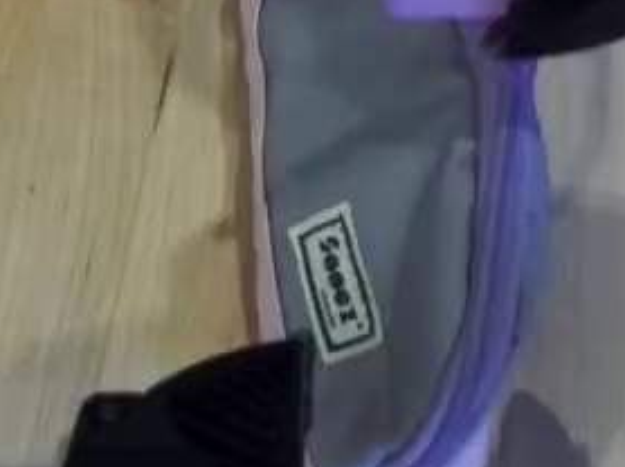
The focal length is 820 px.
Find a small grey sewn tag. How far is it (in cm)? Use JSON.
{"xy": [345, 310], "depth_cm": 22.7}
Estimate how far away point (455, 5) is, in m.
0.161
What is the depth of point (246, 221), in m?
0.280
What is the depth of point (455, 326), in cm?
20.7
